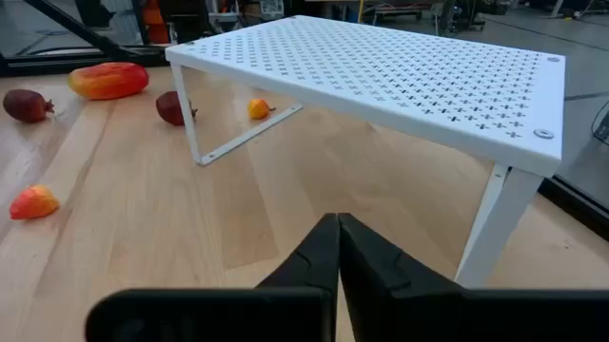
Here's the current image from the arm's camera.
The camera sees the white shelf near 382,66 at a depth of 25.7 cm.
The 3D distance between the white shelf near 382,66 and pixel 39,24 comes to 492.4 cm.
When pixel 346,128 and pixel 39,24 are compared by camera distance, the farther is pixel 39,24.
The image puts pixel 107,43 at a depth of 61.5 cm.
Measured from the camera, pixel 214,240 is 27.9 cm away.
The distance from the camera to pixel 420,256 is 27.0 cm.
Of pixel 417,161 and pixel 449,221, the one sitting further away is pixel 417,161.
